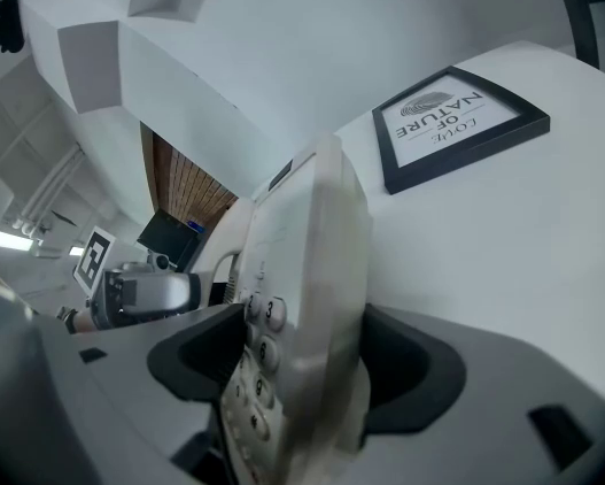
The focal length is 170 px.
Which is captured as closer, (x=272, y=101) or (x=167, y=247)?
(x=272, y=101)

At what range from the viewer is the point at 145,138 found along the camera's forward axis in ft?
2.186

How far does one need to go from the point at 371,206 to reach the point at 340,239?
10.7cm

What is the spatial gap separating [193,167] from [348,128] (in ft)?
3.680

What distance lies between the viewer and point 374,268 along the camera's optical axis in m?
0.131

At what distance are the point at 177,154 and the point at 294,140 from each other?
1.002 m

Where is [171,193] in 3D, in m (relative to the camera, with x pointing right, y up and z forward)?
(-1.341, 0.469, 1.470)

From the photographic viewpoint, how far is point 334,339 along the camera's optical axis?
68 mm

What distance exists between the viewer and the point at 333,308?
0.068 meters

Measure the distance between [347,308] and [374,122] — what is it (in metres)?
0.257

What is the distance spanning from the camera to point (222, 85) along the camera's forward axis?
299 mm

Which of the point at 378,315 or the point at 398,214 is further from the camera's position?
the point at 398,214

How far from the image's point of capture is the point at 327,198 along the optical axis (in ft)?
0.245

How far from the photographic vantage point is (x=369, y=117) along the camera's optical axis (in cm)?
26.4

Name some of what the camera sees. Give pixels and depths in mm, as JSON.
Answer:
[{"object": "number keys", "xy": [269, 355], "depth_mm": 72}]

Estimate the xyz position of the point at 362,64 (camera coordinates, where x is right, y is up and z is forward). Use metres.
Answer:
(0.111, 0.309, 0.207)

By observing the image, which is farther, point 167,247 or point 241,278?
point 167,247

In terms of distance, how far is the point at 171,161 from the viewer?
985 mm
